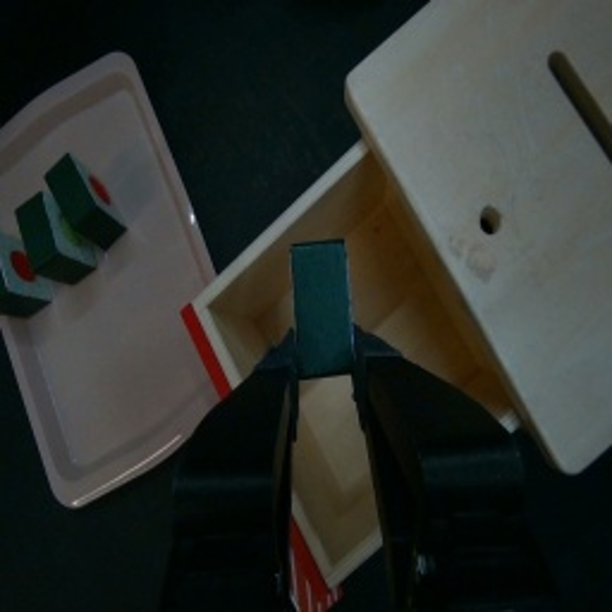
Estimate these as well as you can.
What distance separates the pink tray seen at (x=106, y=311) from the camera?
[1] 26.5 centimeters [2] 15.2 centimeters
[1] 26.5 centimeters
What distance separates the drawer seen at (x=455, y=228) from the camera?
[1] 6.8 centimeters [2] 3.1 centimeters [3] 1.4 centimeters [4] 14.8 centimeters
[4] 14.8 centimeters
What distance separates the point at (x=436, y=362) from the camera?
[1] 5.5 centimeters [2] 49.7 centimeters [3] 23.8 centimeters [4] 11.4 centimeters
[3] 23.8 centimeters
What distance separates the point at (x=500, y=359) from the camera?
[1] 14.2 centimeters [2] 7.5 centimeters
[1] 14.2 centimeters
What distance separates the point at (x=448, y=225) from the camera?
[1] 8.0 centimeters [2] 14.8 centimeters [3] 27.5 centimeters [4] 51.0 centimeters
[2] 14.8 centimeters
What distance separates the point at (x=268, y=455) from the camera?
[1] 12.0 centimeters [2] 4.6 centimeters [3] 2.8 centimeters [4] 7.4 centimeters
[4] 7.4 centimeters
